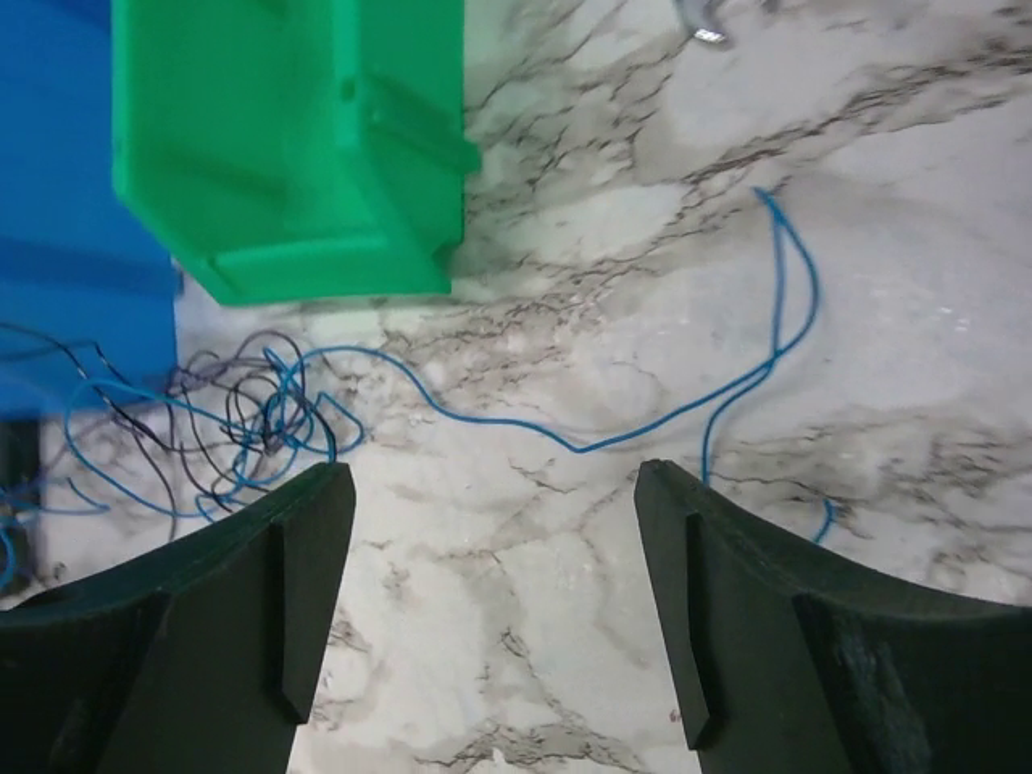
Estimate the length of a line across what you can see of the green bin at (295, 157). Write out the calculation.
Actual span ~ 13.7 cm
Opposite edges: (115, 152), (476, 152)
Span in the image = 476 - 115 = 361 px
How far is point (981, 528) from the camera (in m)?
0.190
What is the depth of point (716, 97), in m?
0.219
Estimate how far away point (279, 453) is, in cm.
31.5
